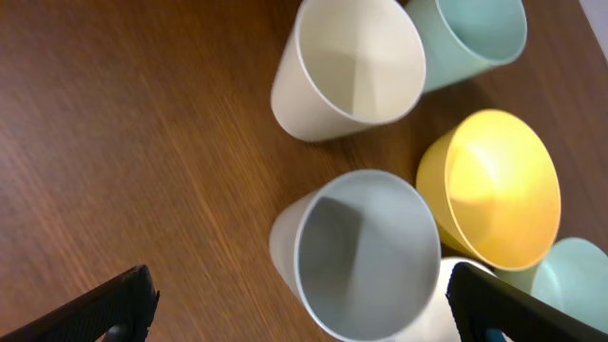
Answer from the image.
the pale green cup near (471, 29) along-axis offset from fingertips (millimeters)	180
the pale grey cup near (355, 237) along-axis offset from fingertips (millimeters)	95
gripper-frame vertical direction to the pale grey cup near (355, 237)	down
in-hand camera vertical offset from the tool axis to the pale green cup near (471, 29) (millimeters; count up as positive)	67
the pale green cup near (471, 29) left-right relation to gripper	right
